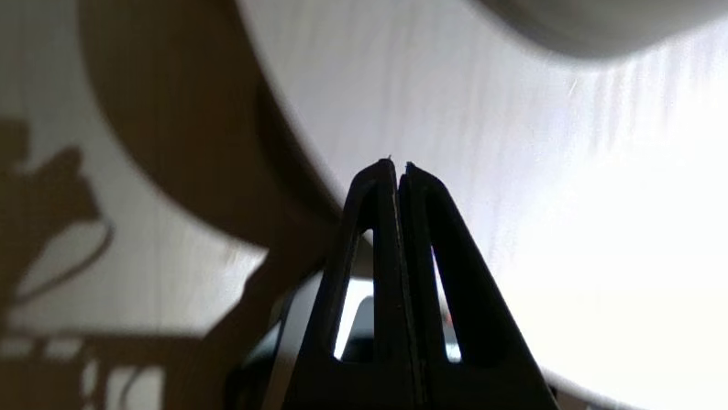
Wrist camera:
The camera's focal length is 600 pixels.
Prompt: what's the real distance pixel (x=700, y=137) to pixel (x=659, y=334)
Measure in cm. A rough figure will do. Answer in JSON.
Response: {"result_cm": 11}

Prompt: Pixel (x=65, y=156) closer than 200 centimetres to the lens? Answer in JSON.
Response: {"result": true}

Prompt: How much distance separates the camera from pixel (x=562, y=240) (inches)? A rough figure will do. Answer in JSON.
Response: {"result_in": 12}

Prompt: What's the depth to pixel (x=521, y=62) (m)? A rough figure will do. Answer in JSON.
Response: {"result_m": 0.30}

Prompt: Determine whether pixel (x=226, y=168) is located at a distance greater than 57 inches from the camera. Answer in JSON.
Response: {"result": false}

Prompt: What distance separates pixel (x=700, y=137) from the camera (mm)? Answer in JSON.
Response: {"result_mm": 330}

